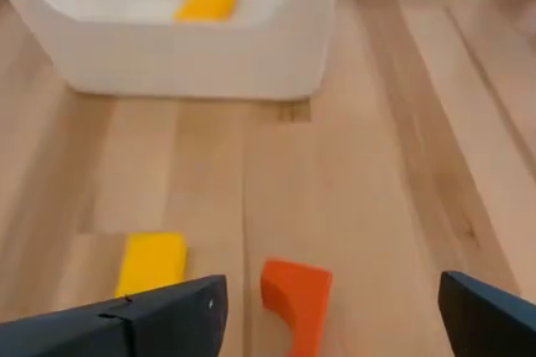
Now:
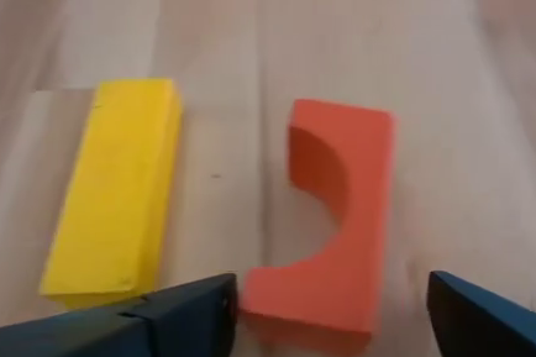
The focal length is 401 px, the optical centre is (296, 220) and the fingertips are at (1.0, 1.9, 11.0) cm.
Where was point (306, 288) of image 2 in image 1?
out of view
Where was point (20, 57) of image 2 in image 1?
[67, 205]
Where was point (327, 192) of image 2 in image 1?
[288, 315]
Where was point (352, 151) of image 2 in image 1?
[302, 298]
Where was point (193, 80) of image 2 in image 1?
[194, 230]
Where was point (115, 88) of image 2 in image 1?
[140, 239]
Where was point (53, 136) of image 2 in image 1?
[93, 272]
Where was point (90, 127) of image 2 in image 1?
[124, 271]
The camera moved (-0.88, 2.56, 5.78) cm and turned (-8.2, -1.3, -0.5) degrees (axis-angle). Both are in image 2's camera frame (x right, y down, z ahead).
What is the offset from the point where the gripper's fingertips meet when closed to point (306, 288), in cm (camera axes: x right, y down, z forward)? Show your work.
Match in image 1: out of view, so can't triangulate
Depth ≈ 8.6 cm
Right of the camera = (x - centre x) * depth / focal length = (306 - 296) * 8.6 / 401 = 0.2 cm
Down from the camera = (y - centre y) * depth / focal length = (288 - 220) * 8.6 / 401 = 1.5 cm
Offset = (right, down, depth) - fingertips = (0.2, 1.5, 8.6) - (1.0, 1.9, 11.0) = (-0.8, -0.4, -2.4) cm
If I closed now, would that point be between the fingertips? maybe
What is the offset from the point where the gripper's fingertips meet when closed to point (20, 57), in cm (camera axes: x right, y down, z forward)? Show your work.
Match in image 1: (67, 205)
Lens distortion: small
With the camera's turn undone = (67, 205) rotated by (8.2, 1.3, 0.5) degrees = (76, 145)
Disparity in y = 145 - 57 = 88 px
Pixels from centre = 145 - 220 = -75 px
Depth = (focal length * move down - pixels from centre * move ahead) / disparity = (401 * 2.56 - (-75) * 5.78) / 88 = (1026.56 - (-433.5)) / 88 = 1460.06 / 88 = 16.6 cm
Right of the camera ≈ -11.6 cm
Down from the camera ≈ -6.9 cm
Offset = (right, down, depth) - fingertips = (-11.6, -6.9, 16.6) - (1.0, 1.9, 11.0) = (-12.6, -8.8, 5.6) cm
If I closed now, would that point be between the fingertips? no
